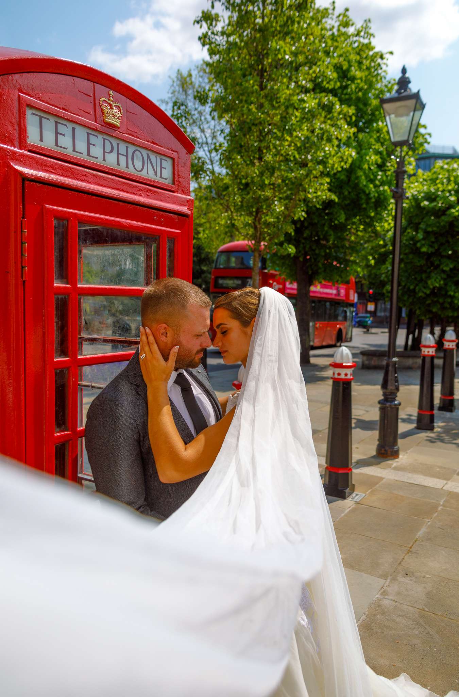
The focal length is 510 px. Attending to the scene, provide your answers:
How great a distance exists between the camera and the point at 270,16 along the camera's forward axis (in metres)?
10.2

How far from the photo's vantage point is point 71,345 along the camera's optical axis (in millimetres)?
2184

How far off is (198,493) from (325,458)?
14.8 feet

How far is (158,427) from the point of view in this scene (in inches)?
68.8

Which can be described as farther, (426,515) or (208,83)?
(208,83)

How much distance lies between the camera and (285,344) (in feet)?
6.69

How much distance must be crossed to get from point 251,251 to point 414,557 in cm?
1234

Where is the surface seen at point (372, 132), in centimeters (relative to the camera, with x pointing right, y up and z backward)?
(383, 577, -1365)

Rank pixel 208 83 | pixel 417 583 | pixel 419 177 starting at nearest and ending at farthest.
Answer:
pixel 417 583, pixel 208 83, pixel 419 177

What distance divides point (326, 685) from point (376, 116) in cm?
1432

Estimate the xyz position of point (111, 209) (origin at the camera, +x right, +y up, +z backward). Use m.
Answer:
(-0.53, 0.63, -2.31)

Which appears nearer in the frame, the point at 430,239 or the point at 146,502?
the point at 146,502

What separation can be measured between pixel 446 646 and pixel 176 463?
2.17m

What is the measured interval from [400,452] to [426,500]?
5.70 ft

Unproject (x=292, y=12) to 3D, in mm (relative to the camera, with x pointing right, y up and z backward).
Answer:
(1276, 6750, -10281)

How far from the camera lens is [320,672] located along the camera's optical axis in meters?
1.92

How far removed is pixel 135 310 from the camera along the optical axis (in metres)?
2.64

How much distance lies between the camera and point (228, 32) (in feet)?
34.6

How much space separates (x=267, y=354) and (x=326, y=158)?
1023 cm

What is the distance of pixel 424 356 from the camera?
303 inches

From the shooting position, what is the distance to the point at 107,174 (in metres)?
2.29

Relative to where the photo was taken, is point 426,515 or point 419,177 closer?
point 426,515

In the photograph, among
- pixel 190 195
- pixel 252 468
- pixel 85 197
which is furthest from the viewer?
pixel 190 195
